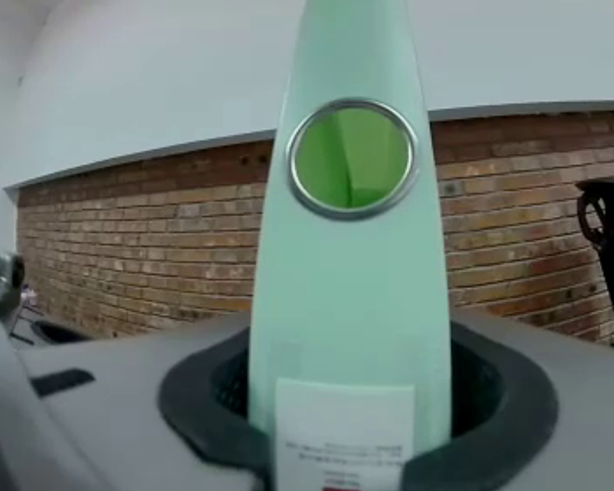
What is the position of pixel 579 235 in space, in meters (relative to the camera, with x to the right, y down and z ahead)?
(0.889, 0.028, 0.606)

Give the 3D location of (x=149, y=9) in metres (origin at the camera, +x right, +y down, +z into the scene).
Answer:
(-0.884, -1.108, 0.947)

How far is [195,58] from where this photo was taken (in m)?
0.85

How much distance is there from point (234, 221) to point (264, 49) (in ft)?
2.05

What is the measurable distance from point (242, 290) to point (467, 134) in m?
0.95

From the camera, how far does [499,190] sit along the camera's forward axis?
27.07 inches

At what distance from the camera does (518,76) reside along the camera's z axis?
515mm

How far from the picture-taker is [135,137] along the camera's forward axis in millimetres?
959

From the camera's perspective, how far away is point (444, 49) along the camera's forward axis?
57.9 cm

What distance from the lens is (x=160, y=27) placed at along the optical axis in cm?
91.7

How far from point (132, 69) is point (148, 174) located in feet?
1.63

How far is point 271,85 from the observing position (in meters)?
0.76

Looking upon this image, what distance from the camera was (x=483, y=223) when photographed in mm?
715

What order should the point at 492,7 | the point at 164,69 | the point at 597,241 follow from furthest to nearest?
the point at 164,69 > the point at 492,7 > the point at 597,241

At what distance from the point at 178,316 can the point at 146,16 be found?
142.1cm

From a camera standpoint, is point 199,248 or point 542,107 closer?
point 542,107

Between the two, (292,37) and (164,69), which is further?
(164,69)

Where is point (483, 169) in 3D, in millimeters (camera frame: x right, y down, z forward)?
(561, -224, 697)

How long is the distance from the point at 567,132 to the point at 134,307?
190.6cm

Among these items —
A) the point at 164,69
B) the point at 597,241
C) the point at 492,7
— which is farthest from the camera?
the point at 164,69

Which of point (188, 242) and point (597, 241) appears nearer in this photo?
point (597, 241)

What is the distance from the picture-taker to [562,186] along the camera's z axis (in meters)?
0.61

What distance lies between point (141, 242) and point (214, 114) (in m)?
0.68
